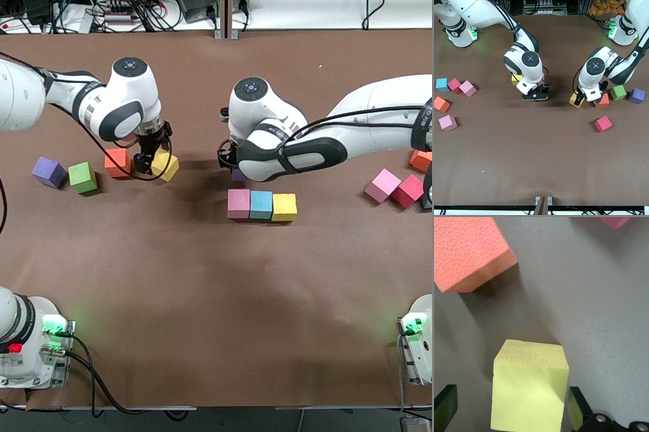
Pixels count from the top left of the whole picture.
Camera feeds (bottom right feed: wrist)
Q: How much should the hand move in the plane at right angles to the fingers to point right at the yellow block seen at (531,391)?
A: right: 1.5 cm, then up: 1.1 cm
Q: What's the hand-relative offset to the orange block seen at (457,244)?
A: left: 3.6 cm, then up: 12.0 cm, then back: 2.4 cm
